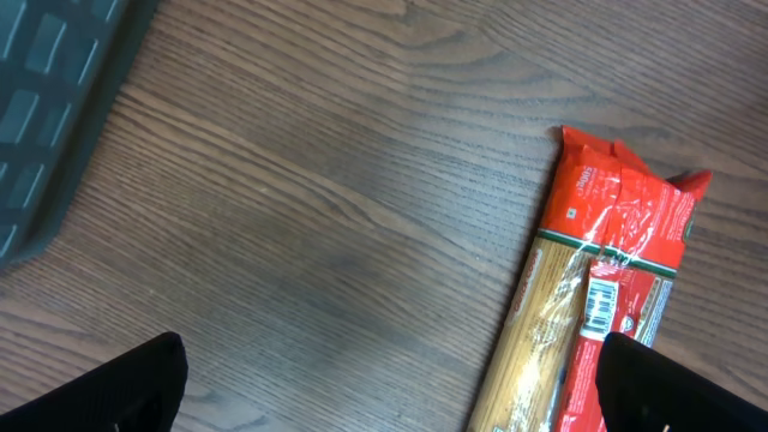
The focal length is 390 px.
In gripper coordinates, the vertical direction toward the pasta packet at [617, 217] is down.
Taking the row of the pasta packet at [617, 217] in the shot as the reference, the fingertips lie below it.
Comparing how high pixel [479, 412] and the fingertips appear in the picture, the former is lower.
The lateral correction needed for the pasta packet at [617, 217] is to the right.
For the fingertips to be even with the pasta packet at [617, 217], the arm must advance 0.123 metres.
